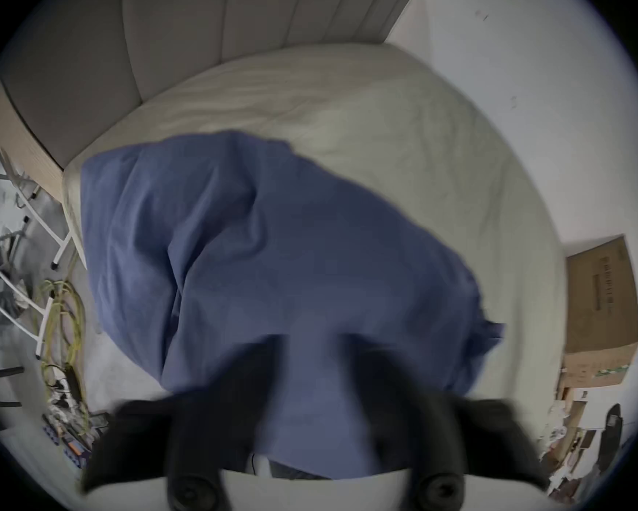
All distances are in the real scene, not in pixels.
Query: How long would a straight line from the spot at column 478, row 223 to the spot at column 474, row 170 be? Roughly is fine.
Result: 14 cm
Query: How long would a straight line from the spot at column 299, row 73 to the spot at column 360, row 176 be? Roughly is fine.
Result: 22 cm
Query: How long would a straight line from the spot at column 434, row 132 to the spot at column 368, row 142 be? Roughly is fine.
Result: 18 cm
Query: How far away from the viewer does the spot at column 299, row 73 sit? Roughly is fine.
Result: 24 cm
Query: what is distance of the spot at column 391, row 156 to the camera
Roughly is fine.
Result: 24 cm
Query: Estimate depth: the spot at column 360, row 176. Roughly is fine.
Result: 22 cm
